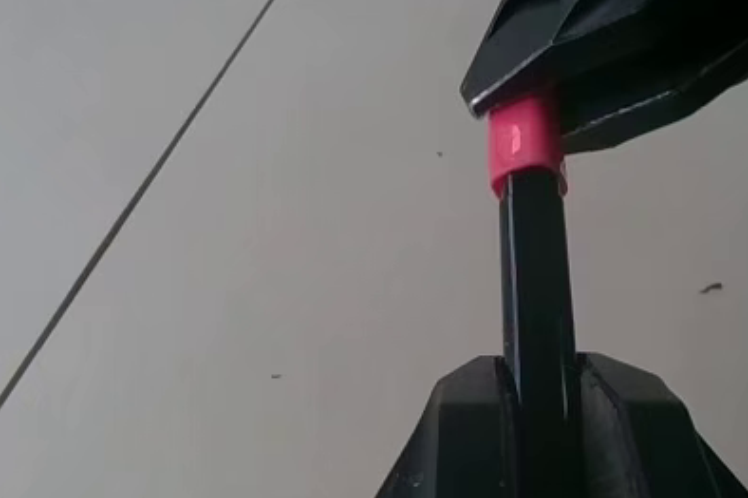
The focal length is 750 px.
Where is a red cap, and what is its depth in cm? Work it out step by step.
Location: (526, 139)
Edges: (488, 147), (558, 145)
Size in pixels = sqrt((558 - 488)^2 + (147 - 145)^2) = 70 px
True size ≈ 1.0 cm
Depth = focal length * true size / size in pixels = 750 * 1.0 / 70 = 10.7 cm
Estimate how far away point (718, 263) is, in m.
0.181
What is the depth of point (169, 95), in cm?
22.9
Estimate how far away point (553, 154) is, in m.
0.103
